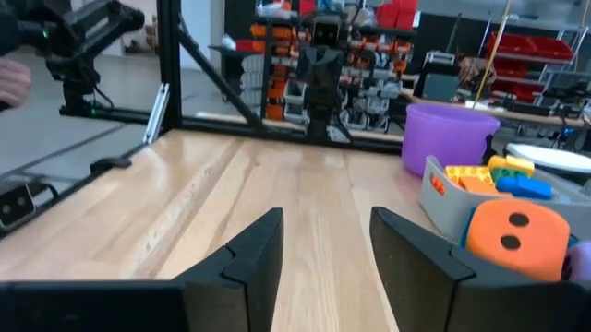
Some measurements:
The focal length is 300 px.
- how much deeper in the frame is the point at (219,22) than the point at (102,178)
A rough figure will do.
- 4177 mm.
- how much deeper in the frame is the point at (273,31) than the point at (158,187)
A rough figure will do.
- 1947 mm.
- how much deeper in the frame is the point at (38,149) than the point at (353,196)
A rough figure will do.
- 1796 mm.
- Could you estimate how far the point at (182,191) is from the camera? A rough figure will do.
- The point at (182,191) sits about 470 mm away.
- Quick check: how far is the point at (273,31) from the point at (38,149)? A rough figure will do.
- I'd say 2075 mm.
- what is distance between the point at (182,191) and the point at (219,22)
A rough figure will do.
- Best guess: 4890 mm.
